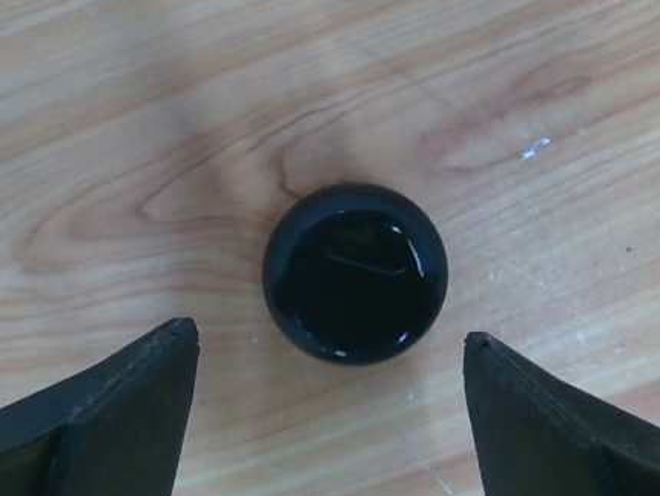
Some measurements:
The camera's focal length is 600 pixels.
Exceeds 3 inches in width: the black puck located at 355,274? -> no
How far is the black puck located at 355,274 from where the picture was taken, in inches? Reply in plain English. -> Around 6.0 inches.
